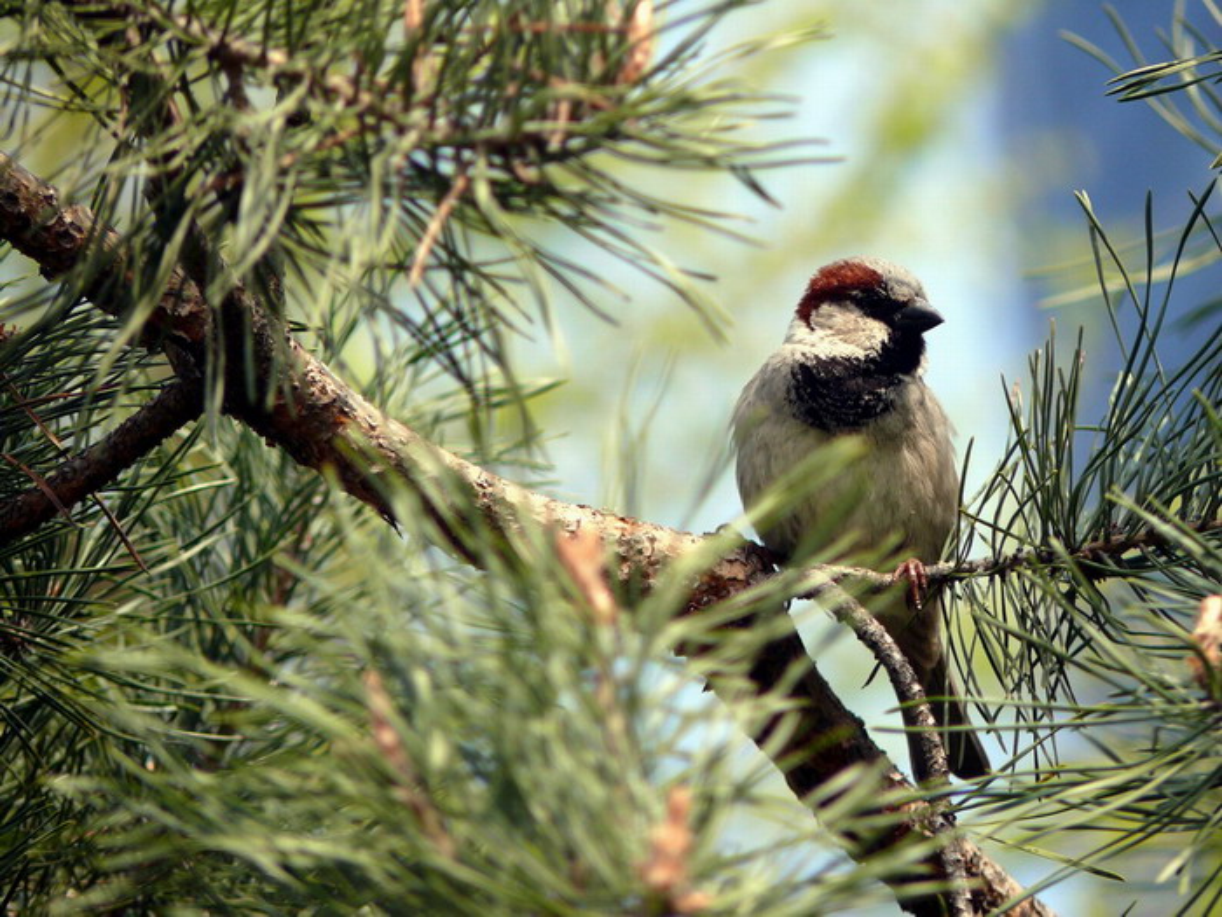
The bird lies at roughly 479mm from the camera.
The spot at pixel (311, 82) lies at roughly 281mm from the camera.
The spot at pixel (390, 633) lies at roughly 263mm from the camera.
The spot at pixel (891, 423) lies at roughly 480mm from the camera.
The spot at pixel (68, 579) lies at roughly 355mm from the camera.
